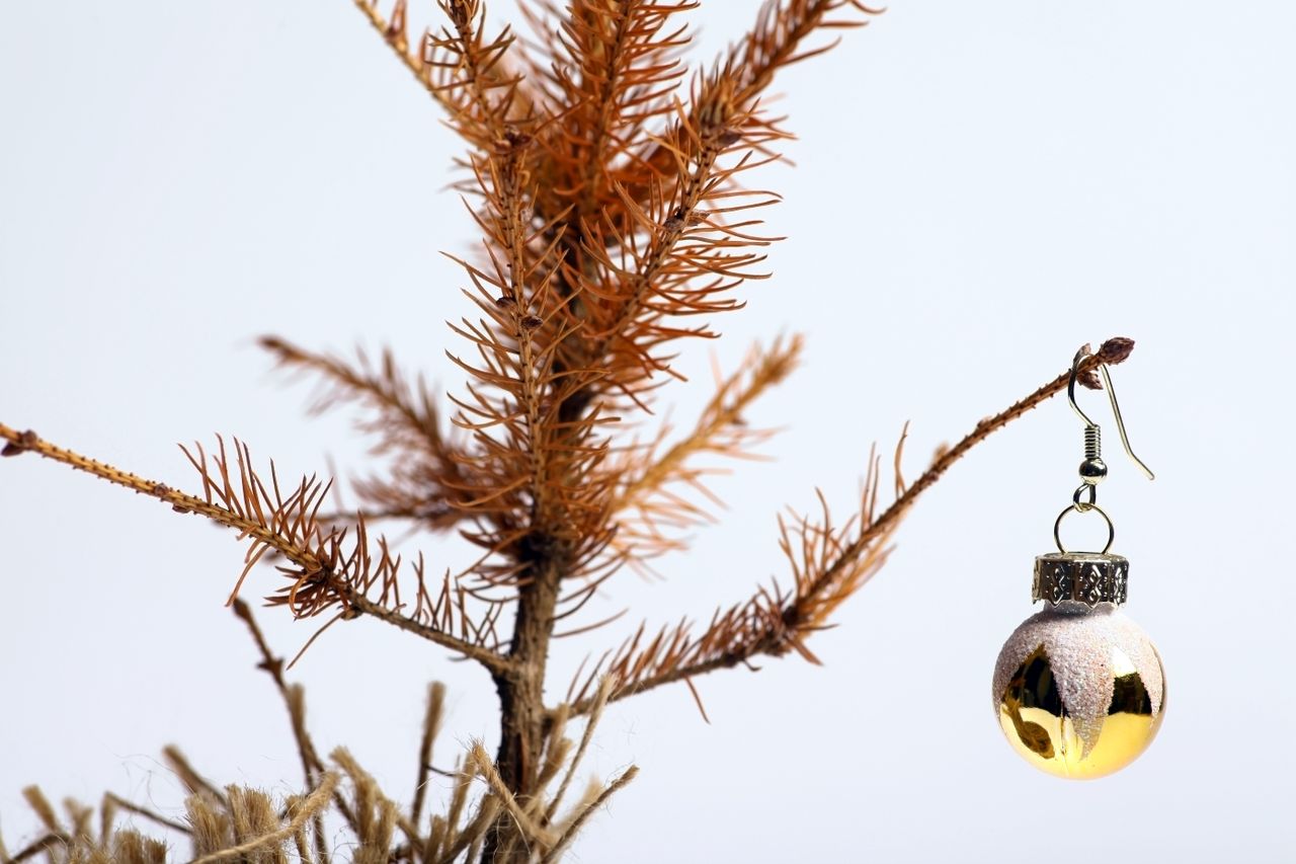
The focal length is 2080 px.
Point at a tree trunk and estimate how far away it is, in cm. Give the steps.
Position in the image: (522, 706)
Edges: (504, 862), (543, 560)
Size in pixels = sqrt((543 - 504)^2 + (862 - 560)^2) = 305 px
Real size ≈ 3.8 cm
Distance from the camera = focal length * real size / size in pixels = 2080 * 3.8 / 305 = 25.9 cm
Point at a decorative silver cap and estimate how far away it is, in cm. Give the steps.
Position in the image: (1081, 578)
Edges: (1035, 578), (1128, 578)
Size in pixels = 1128 - 1035 = 93 px
Real size ≈ 1.1 cm
Distance from the camera = focal length * real size / size in pixels = 2080 * 1.1 / 93 = 24.6 cm
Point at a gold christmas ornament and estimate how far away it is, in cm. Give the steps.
Position in the image: (1081, 646)
Edges: (1073, 779), (1085, 350)
Size in pixels = sqrt((1085 - 1073)^2 + (779 - 350)^2) = 429 px
Real size ≈ 5.0 cm
Distance from the camera = focal length * real size / size in pixels = 2080 * 5.0 / 429 = 24.2 cm
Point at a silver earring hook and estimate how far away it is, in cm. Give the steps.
Position in the image: (1115, 412)
Edges: (1076, 351), (1148, 479)
Size in pixels = sqrt((1148 - 1076)^2 + (479 - 351)^2) = 147 px
Real size ≈ 1.8 cm
Distance from the camera = focal length * real size / size in pixels = 2080 * 1.8 / 147 = 25.5 cm
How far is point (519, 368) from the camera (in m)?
0.23
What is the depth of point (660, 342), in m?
0.26
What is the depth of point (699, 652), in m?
0.27
